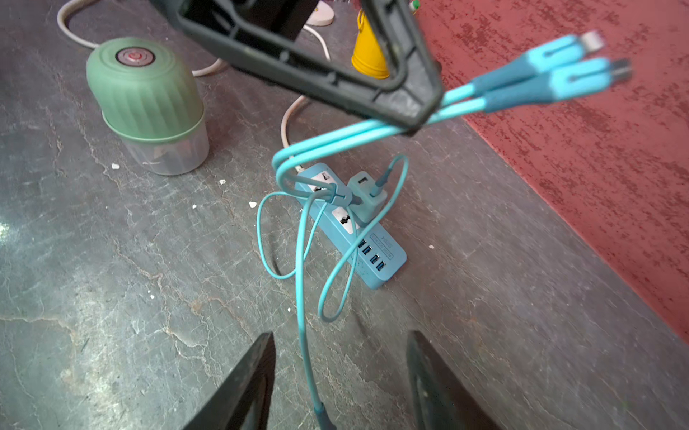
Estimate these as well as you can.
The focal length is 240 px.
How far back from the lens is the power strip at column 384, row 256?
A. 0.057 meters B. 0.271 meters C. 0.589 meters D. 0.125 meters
B
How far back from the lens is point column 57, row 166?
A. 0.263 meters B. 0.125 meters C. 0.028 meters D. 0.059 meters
A
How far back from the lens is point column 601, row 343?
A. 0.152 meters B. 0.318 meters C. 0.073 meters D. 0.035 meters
B
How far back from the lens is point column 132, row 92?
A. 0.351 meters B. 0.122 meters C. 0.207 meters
C
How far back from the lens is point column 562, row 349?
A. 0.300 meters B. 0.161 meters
A
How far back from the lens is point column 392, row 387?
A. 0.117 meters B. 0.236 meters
B
